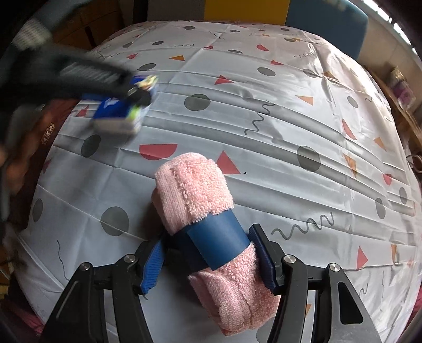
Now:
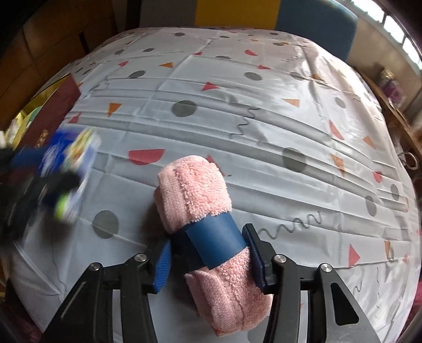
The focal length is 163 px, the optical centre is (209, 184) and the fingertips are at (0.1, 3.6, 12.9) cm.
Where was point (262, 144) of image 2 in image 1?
[277, 142]
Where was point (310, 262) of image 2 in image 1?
[319, 262]
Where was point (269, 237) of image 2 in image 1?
[282, 237]
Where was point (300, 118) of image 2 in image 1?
[314, 116]
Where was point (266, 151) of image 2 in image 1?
[281, 149]
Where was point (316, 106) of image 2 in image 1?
[330, 104]
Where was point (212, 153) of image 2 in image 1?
[227, 149]
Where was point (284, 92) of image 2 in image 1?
[298, 88]
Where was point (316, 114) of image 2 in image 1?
[330, 112]
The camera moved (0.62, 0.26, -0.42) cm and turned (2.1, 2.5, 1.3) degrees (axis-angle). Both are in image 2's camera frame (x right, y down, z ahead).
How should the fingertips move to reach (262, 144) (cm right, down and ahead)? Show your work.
Match in image 1: (277, 142)
Lens distortion: small
Corrected for the turn = (277, 142) rotated by (-2.1, -2.5, -1.3) degrees = (267, 148)
Parallax in x = 267 − 262 = 5 px, too small to triangulate
Estimated depth ≈ 15.9 cm
Right of the camera ≈ 5.5 cm
Down from the camera ≈ -4.1 cm
Offset = (right, down, depth) − fingertips = (5.5, -4.1, 15.9) − (0.1, 3.6, 12.9) = (5.4, -7.7, 3.0) cm
Between the fingers? no
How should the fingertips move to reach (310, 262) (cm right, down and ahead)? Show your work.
Match in image 1: (319, 262)
Lens distortion: too large to triangulate
Estimated depth ≈ 11.3 cm
Right of the camera ≈ 9.0 cm
Down from the camera ≈ 7.0 cm
Offset = (right, down, depth) − fingertips = (9.0, 7.0, 11.3) − (0.1, 3.6, 12.9) = (8.9, 3.4, -1.6) cm
Between the fingers? no
